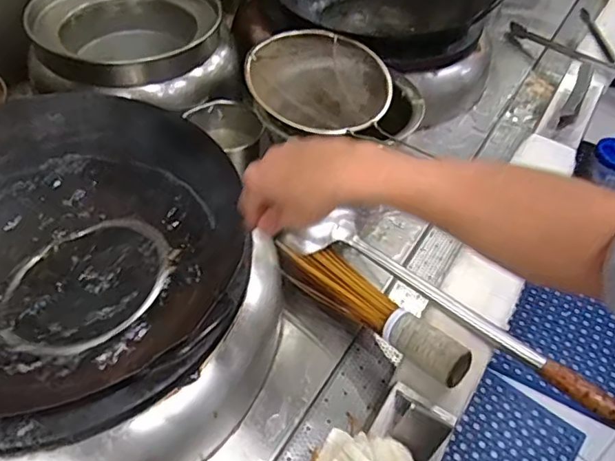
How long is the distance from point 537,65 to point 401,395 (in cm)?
92.4

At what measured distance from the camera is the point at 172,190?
741mm

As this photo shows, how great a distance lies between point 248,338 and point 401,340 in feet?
0.707

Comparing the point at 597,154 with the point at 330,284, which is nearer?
the point at 330,284

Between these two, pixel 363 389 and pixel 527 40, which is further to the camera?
pixel 527 40

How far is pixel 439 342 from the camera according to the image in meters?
0.639

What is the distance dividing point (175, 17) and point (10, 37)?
356 mm

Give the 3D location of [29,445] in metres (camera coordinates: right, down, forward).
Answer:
(-0.253, 0.196, 0.510)

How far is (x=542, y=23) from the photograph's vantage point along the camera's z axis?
141.1 centimetres

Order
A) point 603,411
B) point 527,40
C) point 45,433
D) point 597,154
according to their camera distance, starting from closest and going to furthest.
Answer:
point 45,433 < point 603,411 < point 527,40 < point 597,154

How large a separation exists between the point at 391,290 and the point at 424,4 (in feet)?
2.203

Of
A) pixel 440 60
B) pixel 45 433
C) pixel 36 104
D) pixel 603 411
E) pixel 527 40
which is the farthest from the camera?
pixel 527 40

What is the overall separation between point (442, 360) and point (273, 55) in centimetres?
56.4

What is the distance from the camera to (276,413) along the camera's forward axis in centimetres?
66.7

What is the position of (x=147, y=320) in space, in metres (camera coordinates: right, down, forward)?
(-0.179, 0.101, 0.617)

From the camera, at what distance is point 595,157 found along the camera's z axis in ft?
6.210

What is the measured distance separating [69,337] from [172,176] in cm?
25.4

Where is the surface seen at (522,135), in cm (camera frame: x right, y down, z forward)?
(41.4, -18.4, 104.5)

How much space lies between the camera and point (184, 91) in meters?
0.943

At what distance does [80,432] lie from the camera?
527 mm

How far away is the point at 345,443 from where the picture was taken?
0.566 metres

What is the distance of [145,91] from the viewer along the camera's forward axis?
915 millimetres

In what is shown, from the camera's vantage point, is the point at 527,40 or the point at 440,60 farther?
the point at 527,40
